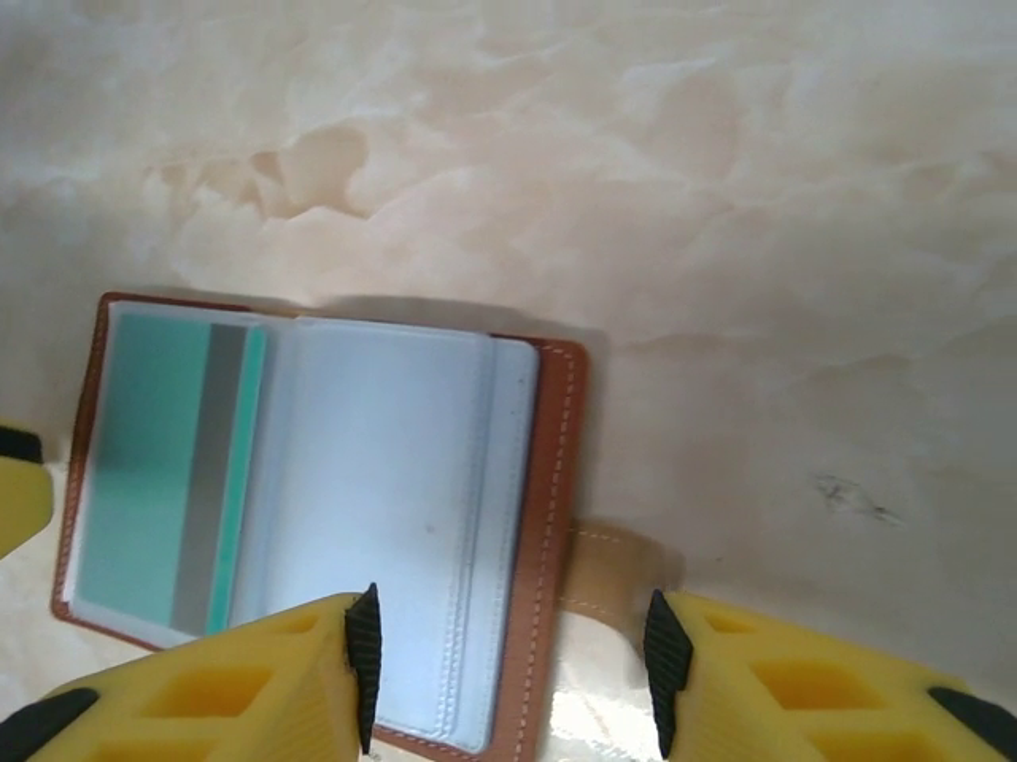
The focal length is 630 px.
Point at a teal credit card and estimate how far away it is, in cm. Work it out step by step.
Location: (181, 380)
Edge pixels: (147, 619), (189, 319)
Size in pixels = √((189 − 147)² + (619 − 319)²) = 303 px
Physical size ≈ 8.6 cm
Distance = focal length × physical size / size in pixels = 630 × 8.6 / 303 = 17.9 cm
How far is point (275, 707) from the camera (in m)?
0.061
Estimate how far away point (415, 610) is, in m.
0.149
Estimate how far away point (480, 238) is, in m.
0.160
